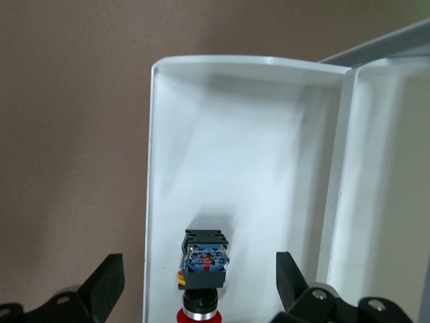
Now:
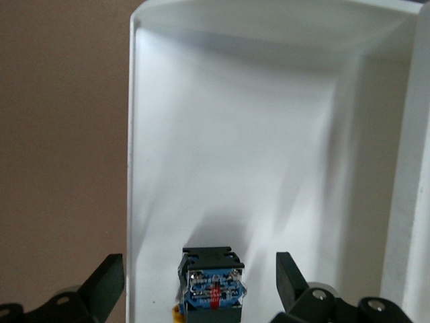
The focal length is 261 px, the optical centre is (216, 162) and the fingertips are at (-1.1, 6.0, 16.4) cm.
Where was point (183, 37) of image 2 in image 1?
[191, 79]
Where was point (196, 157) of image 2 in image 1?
[198, 165]
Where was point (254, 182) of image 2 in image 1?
[240, 183]
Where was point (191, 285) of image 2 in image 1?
[190, 254]
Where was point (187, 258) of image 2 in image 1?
[188, 236]
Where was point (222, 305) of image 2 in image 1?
[211, 269]
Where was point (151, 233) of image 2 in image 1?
[163, 218]
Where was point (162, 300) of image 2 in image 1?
[170, 267]
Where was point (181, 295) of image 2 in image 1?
[183, 262]
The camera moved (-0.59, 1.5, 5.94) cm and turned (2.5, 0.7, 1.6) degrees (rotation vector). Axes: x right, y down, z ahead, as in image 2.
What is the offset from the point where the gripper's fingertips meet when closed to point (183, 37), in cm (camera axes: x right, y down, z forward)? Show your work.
Same point in image 1: (191, 79)
Lens distortion: small
Without the rotation = (191, 79) rotated by (-2.5, -0.7, -1.6) degrees = (186, 92)
Disparity in y = 92 - 37 = 55 px
Pixels from centre = 92 - 162 = -70 px
Depth = (focal length * move down - pixels from centre * move ahead) / disparity = (261 * 1.5 - (-70) * 5.94) / 55 = (391.5 - (-415.8)) / 55 = 807.3 / 55 = 14.7 cm
Right of the camera = (x - centre x) * depth / focal length = (183 - 216) * 14.7 / 261 = -1.9 cm
Down from the camera = (y - centre y) * depth / focal length = (37 - 162) * 14.7 / 261 = -7.0 cm
From the fingertips = (right, down, depth) - fingertips = (-1.9, -7.0, 14.7) - (-1.1, 6.0, 16.4) = (-0.8, -13.0, -1.7) cm
Is that point where the fingertips would close? no
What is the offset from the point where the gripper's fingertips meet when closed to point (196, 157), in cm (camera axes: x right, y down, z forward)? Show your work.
Same point in image 1: (198, 165)
Lens distortion: small
Without the rotation = (198, 165) rotated by (-2.5, -0.7, -1.6) degrees = (195, 177)
Disparity in y = 177 - 157 = 20 px
Pixels from centre = 177 - 162 = 15 px
Depth = (focal length * move down - pixels from centre * move ahead) / disparity = (261 * 1.5 - 15 * 5.94) / 20 = (391.5 - 89.1) / 20 = 302.4 / 20 = 15.1 cm
Right of the camera = (x - centre x) * depth / focal length = (196 - 216) * 15.1 / 261 = -1.2 cm
Down from the camera = (y - centre y) * depth / focal length = (157 - 162) * 15.1 / 261 = -0.3 cm
From the fingertips = (right, down, depth) - fingertips = (-1.2, -0.3, 15.1) - (-1.1, 6.0, 16.4) = (-0.1, -6.3, -1.3) cm
Is that point where the fingertips would close? no
